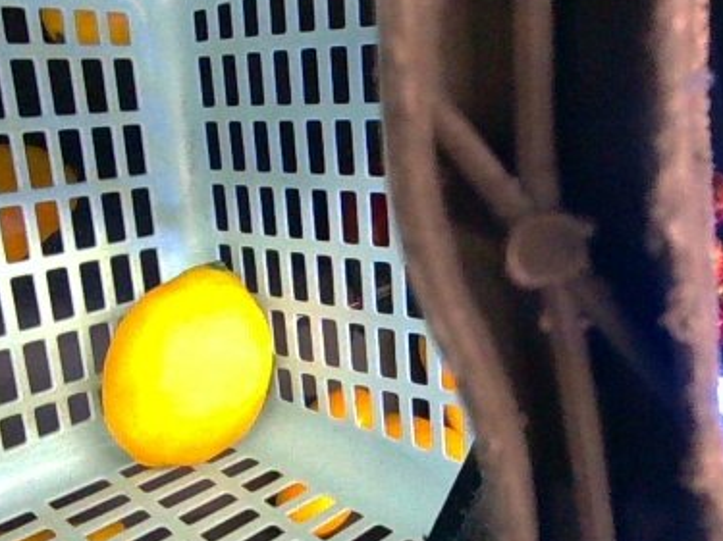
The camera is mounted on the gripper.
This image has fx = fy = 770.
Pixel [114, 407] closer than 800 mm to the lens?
yes
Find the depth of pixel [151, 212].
approx. 338 mm
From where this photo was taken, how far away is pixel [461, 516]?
approx. 81 mm
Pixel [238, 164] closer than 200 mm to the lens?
no
